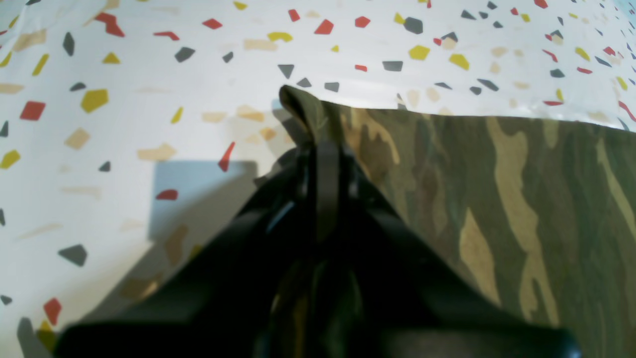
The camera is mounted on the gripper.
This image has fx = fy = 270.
Which of the point at x=393, y=101 and the point at x=428, y=171 is the camera farther from? Answer in a sentence.
Answer: Of the point at x=393, y=101 and the point at x=428, y=171, the one sitting further away is the point at x=393, y=101.
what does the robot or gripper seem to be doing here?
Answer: it seems to be handling a piece of cloth on a table.
the depth at the point at x=24, y=311? Round it. Answer in a sentence.
Answer: Along the camera's viewing axis, the point at x=24, y=311 is 4 inches out.
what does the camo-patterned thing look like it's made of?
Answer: fabric
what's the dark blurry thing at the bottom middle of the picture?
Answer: probably the gripper
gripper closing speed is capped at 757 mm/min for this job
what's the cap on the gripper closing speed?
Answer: 757 mm/min
Depth of the spot near x=307, y=112 from the viewer? Round it. Answer in a sentence.
Answer: Along the camera's viewing axis, the spot near x=307, y=112 is 6 inches out.
